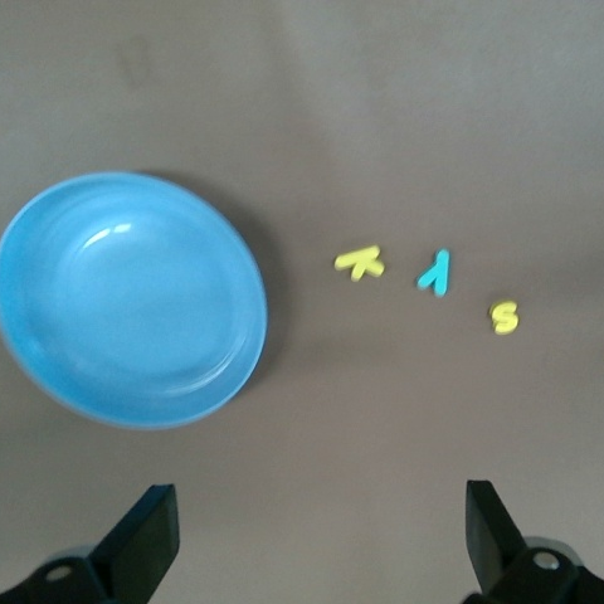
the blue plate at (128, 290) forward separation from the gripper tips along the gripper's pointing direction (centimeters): 21.4
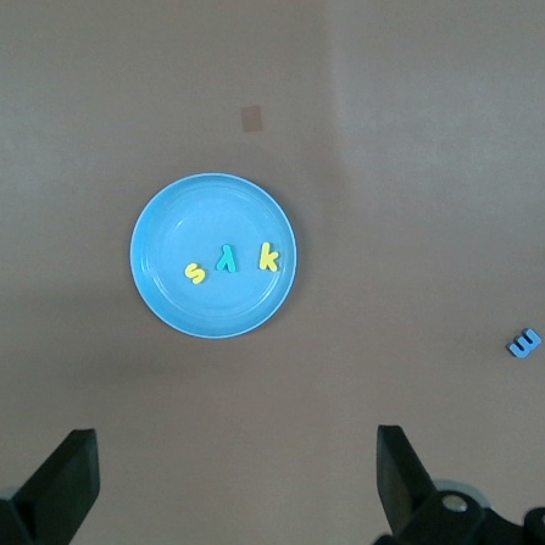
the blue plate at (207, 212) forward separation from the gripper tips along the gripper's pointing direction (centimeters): 41.7
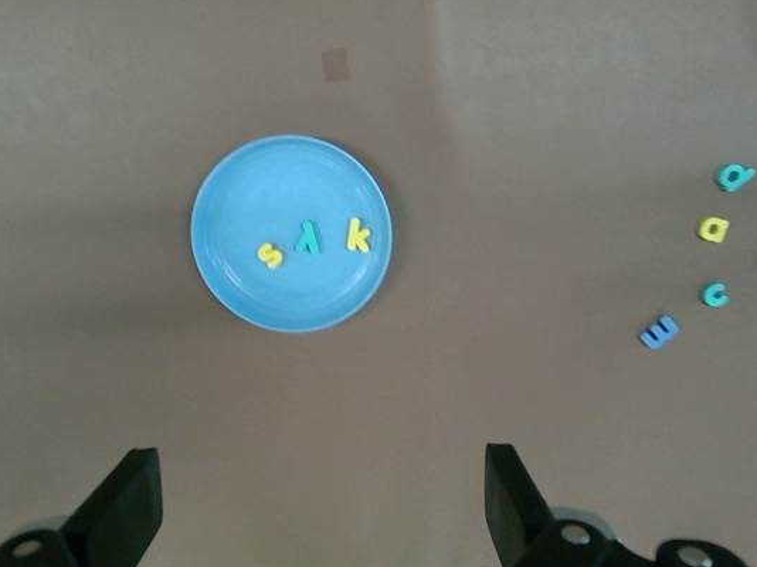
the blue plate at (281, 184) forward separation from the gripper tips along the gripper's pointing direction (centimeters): 39.3
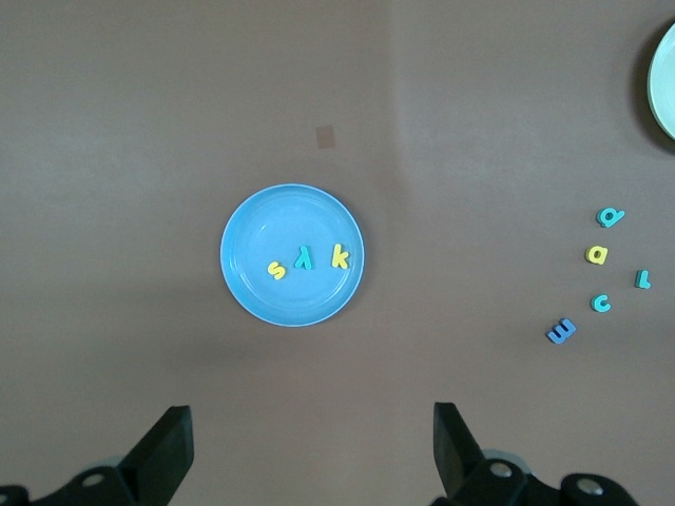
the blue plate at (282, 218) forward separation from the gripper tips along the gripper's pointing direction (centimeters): 41.7
